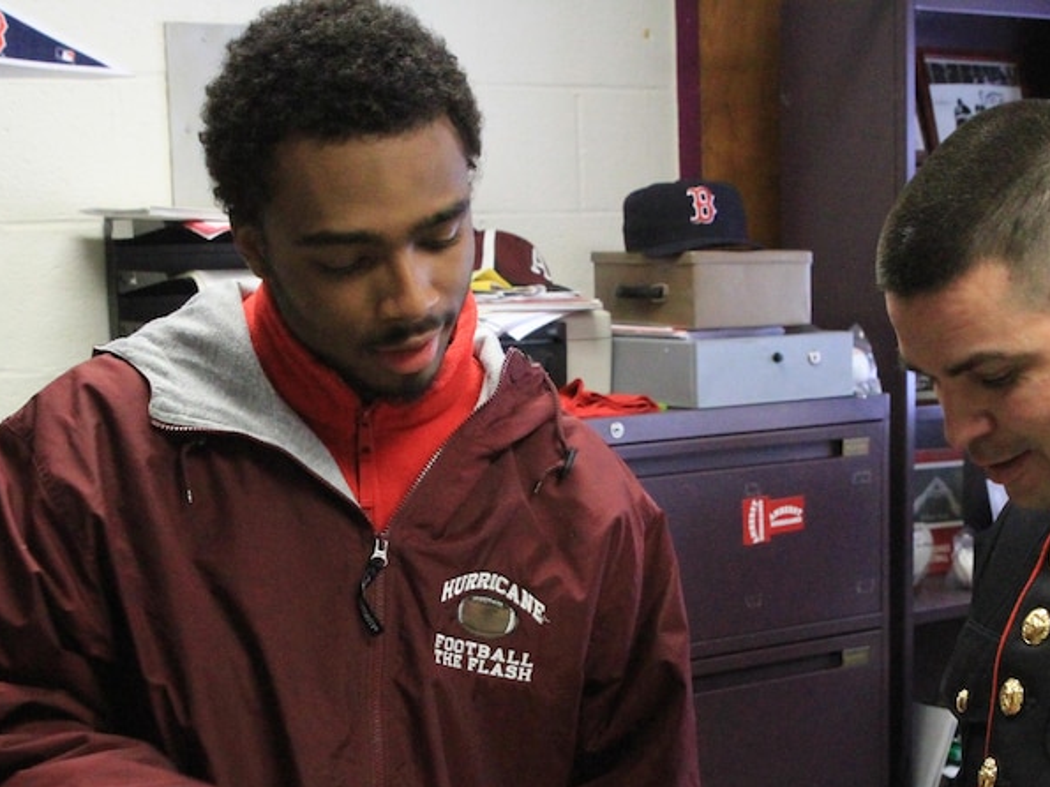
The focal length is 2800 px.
Operator: How much further from the lens than pixel column 1022, row 399 is the cardboard box on shelf at column 706, row 288?
[1] 1.19 m [2] 0.84 m
Robot: [1] 1.19 m
Operator: Which is farther away in this picture, pixel column 1049, row 655 or pixel column 57, row 194?
[1] pixel column 57, row 194 [2] pixel column 1049, row 655
Robot: [1] pixel column 57, row 194
Operator: Please determine how far apart the cardboard box on shelf at column 706, row 288 and pixel column 1022, row 399 are.
[1] 0.48 m [2] 0.77 m [3] 1.23 m
Robot: [3] 1.23 m
Operator: What's the spatial distance between pixel column 57, row 194 and pixel column 782, row 367?
[1] 0.55 m [2] 0.88 m
Robot: [2] 0.88 m
Operator: How much distance separates the camera from pixel column 782, row 367?
[1] 1.96 m [2] 3.35 m
Robot: [2] 3.35 m
